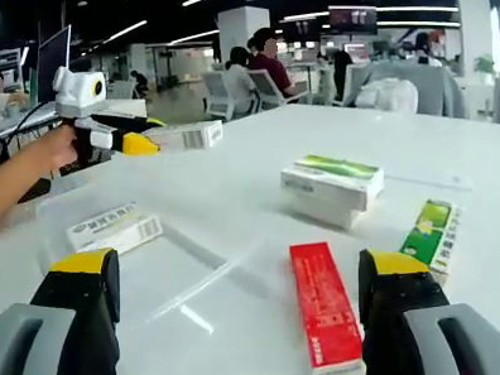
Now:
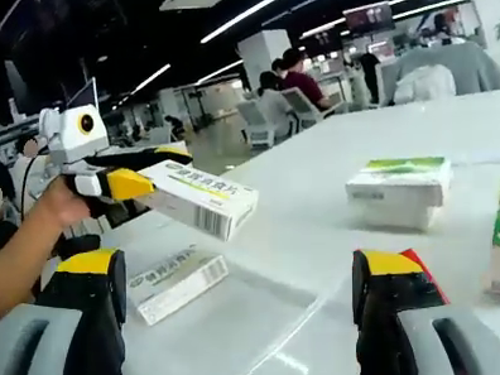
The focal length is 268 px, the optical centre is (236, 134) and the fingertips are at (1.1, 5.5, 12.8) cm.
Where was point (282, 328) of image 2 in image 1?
[191, 284]
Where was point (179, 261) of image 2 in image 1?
[119, 215]
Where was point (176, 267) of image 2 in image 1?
[115, 219]
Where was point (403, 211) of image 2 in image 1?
[329, 208]
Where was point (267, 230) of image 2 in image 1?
[201, 199]
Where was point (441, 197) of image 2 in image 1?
[365, 203]
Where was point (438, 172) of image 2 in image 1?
[369, 180]
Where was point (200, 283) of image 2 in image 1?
[135, 237]
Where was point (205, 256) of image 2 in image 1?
[143, 214]
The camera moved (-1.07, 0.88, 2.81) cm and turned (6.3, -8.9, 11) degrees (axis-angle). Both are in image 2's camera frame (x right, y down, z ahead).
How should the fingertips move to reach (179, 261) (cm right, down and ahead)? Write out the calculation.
In image 1: (119, 215)
Lens distortion: too large to triangulate
Depth by eye ≈ 29.0 cm
Right of the camera ≈ -6.8 cm
Down from the camera ≈ 15.4 cm
From the fingertips = (right, down, depth) − fingertips = (-6.8, 15.4, 29.0) − (1.1, 5.5, 12.8) = (-7.9, 9.9, 16.2) cm
Between the fingers? no
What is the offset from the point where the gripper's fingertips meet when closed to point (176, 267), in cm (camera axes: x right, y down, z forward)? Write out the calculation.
In image 1: (115, 219)
Lens distortion: too large to triangulate
Depth by eye ≈ 28.2 cm
Right of the camera ≈ -7.1 cm
Down from the camera ≈ 15.7 cm
From the fingertips = (right, down, depth) − fingertips = (-7.1, 15.7, 28.2) − (1.1, 5.5, 12.8) = (-8.2, 10.2, 15.4) cm
Between the fingers? no
